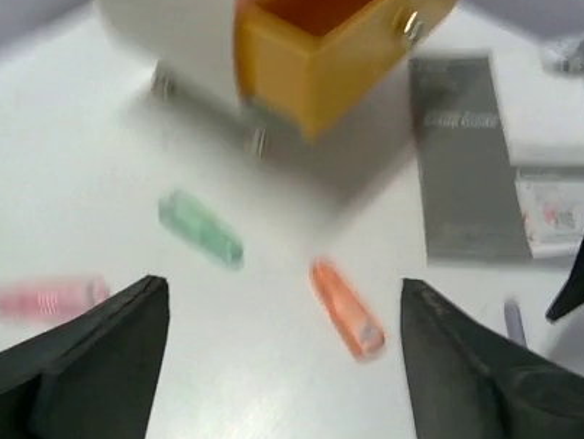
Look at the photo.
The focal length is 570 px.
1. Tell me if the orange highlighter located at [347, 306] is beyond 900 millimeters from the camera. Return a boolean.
false
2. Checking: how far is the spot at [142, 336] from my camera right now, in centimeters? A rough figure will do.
~13 centimeters
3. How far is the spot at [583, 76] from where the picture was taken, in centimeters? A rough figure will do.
~57 centimeters
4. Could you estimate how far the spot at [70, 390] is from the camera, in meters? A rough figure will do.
~0.09 meters
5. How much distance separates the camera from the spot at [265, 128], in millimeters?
~539 millimeters
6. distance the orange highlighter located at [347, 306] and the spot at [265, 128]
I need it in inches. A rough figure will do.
~8 inches
